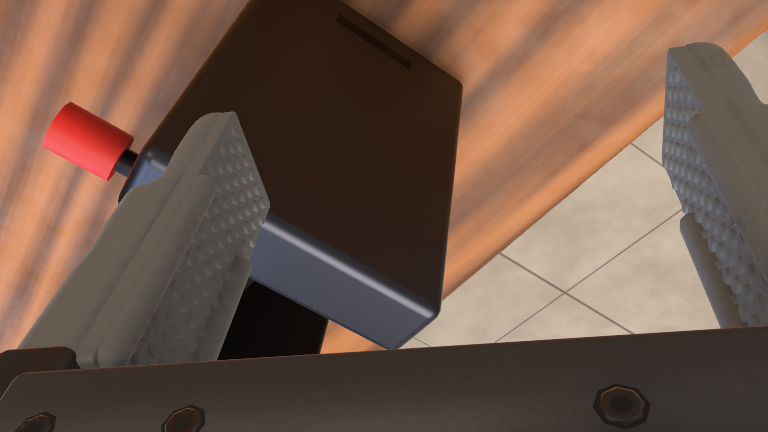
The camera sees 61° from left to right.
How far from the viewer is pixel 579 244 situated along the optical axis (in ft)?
4.86

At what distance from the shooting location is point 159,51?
1.458 feet

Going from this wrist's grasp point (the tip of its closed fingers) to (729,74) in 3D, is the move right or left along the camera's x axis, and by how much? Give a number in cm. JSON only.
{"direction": "right", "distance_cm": 4.9}

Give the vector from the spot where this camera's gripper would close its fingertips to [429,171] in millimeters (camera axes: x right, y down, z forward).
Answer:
(9, -4, 187)

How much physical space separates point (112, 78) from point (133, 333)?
1.355 ft

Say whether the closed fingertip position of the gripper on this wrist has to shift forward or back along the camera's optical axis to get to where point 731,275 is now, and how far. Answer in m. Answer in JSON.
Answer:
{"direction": "back", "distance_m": 0.044}

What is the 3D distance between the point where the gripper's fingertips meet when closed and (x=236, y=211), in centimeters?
5.1

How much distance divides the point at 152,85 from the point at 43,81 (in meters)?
0.08

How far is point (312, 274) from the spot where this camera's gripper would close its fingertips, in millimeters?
135

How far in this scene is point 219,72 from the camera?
29.1 centimetres

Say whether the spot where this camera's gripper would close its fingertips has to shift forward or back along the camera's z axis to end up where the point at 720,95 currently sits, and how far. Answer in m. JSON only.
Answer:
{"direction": "back", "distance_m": 0.037}

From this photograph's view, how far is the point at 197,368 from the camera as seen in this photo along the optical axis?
0.241 feet

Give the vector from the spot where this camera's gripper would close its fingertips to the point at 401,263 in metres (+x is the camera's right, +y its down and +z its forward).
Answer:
(-0.007, 0.040, 0.131)

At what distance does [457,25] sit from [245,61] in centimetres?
15.2

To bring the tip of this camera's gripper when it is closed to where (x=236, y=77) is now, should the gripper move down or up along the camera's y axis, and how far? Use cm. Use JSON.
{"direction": "up", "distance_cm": 4.4}

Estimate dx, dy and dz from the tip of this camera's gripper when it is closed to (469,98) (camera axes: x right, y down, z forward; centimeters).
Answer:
(4.2, -5.9, 28.2)

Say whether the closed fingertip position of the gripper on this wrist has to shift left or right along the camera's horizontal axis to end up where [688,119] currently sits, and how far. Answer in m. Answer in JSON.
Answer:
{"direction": "right", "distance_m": 0.043}

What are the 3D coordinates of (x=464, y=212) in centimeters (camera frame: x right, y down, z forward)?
(6.2, -0.3, 50.0)

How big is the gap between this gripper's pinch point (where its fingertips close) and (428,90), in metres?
0.24

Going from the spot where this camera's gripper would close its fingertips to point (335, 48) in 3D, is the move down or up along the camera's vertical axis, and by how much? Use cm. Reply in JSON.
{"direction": "up", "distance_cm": 7.3}
